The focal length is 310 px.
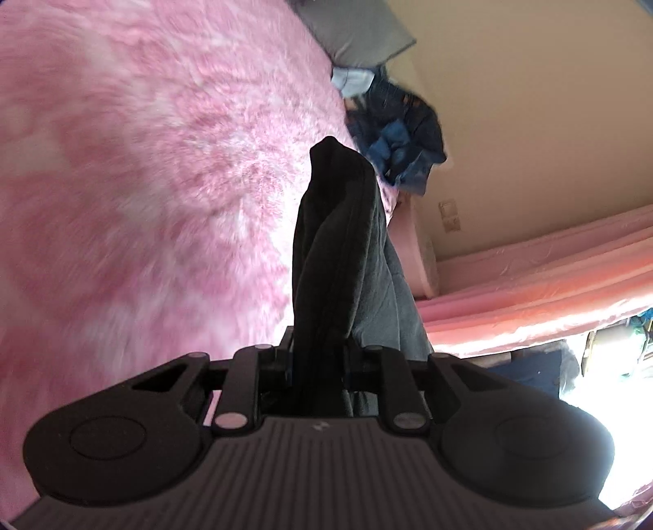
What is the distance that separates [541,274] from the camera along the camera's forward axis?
1.008m

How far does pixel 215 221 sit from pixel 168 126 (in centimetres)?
13.0

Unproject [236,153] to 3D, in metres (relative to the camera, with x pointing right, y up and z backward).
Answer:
(-0.119, 0.151, -0.397)

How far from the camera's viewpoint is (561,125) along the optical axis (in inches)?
42.44

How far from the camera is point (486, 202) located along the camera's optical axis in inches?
56.03

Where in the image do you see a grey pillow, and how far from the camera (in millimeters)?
(359, 36), 878 millimeters

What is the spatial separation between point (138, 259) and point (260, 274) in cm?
16.7

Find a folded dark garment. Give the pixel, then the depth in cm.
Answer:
(335, 253), 13.1 cm

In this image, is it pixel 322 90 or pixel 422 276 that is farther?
pixel 422 276

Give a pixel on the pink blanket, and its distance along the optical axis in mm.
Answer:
[143, 183], 258 mm

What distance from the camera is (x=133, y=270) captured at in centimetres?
23.1

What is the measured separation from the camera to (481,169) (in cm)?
135.7

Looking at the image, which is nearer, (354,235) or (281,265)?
(354,235)

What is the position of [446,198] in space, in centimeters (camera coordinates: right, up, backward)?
(65.3, 33.2, -148.6)

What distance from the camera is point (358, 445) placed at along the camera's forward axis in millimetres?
53

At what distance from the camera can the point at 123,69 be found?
9.50 inches

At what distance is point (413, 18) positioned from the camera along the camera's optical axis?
1.103m

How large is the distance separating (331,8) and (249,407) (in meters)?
1.165

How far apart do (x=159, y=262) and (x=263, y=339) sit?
0.156 metres
